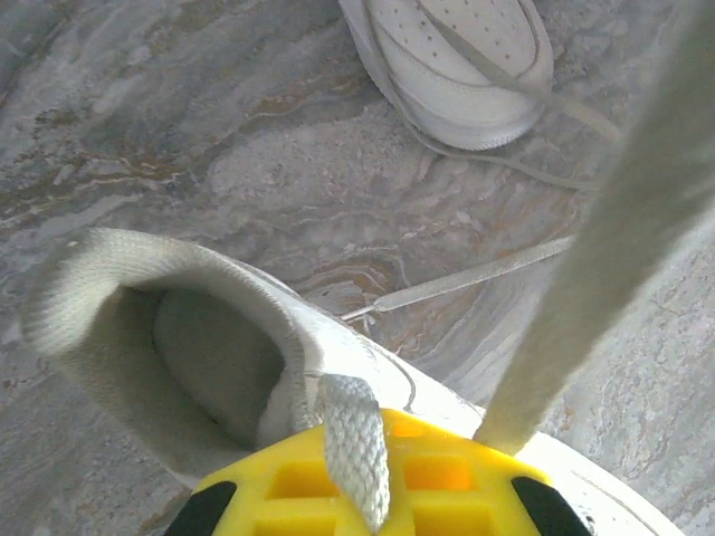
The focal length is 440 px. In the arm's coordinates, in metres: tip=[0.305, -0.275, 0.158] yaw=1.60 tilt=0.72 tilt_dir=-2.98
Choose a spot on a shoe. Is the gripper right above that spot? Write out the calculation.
Shoe: pixel (215, 363)
Where the gripper would land: (400, 408)
Error right in the image ~ -0.076 m
Error up in the image ~ 0.020 m
Image right, in the arm's axes = (cos(yaw), sin(yaw)) = (cos(1.60), sin(1.60)) = (-0.029, 1.000)
Image up, in the arm's axes = (-sin(yaw), cos(yaw)) = (-1.000, -0.029)
Move = error right * image right + error up * image up = -0.076 * (-0.029, 1.000) + 0.020 * (-1.000, -0.029) = (-0.018, -0.077) m
Goal = tip + move = (0.305, -0.275) + (-0.018, -0.077) = (0.287, -0.352) m
Distance to move = sqrt((-0.018)**2 + (-0.077)**2) = 0.079 m
Lined up (within 0.02 m)? 0.079 >= 0.02, so no
